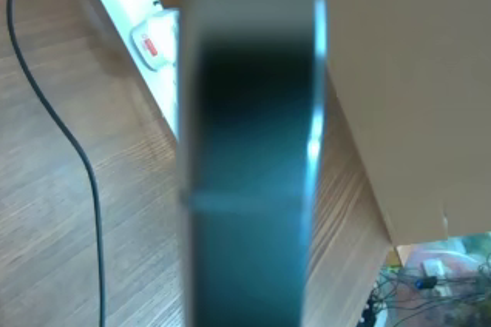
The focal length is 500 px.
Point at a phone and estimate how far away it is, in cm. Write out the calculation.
Pixel: (253, 178)
Opposite edges: (187, 199), (311, 201)
Apparent size = √((311 - 187)² + (201 - 199)²) = 124 px
Physical size ≈ 1.2 cm
Depth = focal length × physical size / apparent size = 500 × 1.2 / 124 = 4.8 cm
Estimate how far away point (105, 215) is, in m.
0.457
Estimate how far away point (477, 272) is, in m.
2.427
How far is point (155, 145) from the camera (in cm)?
52.3
